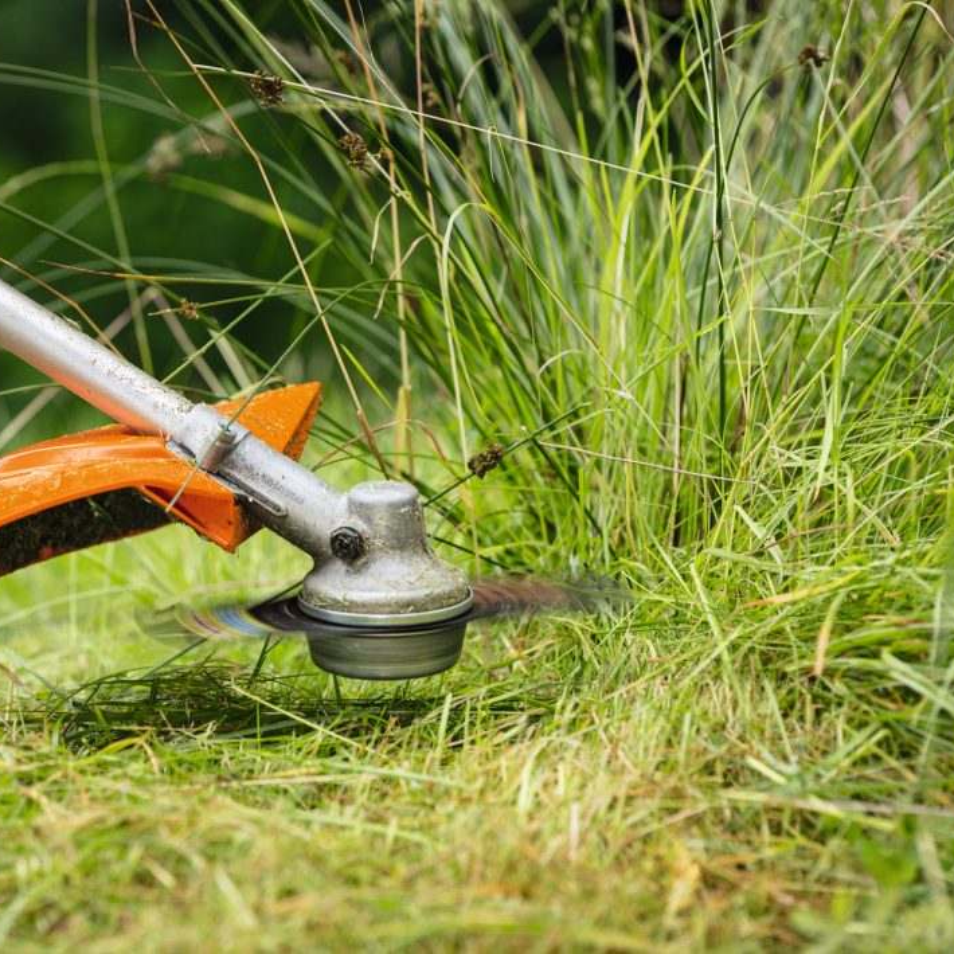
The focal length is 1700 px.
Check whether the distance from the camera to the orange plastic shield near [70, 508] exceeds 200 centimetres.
No.

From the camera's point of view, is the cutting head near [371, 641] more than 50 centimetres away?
Yes.

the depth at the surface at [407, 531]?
By my estimate, the surface at [407, 531] is 91.4 centimetres from the camera.

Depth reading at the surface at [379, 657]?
The distance between the lens and the surface at [379, 657] is 89.7 centimetres.

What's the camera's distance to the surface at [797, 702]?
The range from the camera to the surface at [797, 702] is 86.6 centimetres.

